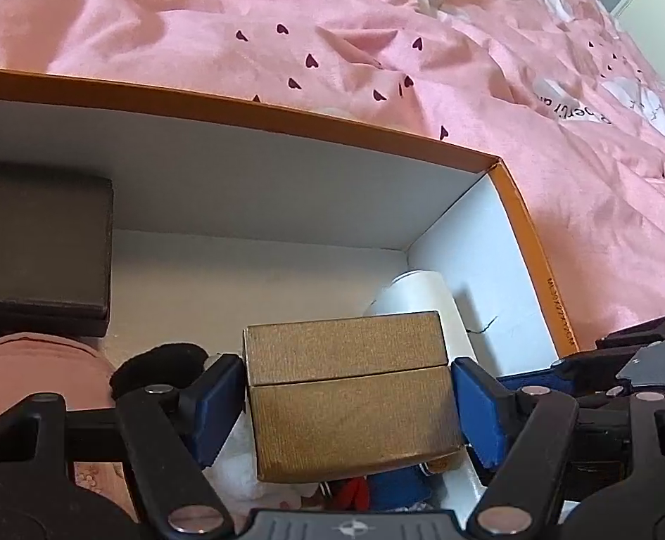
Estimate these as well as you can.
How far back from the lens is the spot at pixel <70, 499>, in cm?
roughly 6.2 cm

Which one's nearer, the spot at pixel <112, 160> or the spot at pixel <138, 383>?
the spot at pixel <138, 383>

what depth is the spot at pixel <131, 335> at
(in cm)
roughly 26.5 cm

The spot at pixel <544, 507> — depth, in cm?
roughly 6.3 cm

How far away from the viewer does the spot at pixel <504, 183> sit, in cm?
roughly 30.4 cm

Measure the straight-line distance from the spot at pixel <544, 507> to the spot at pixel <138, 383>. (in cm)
roughly 16.3 cm

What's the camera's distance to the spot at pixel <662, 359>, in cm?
roughly 17.1 cm

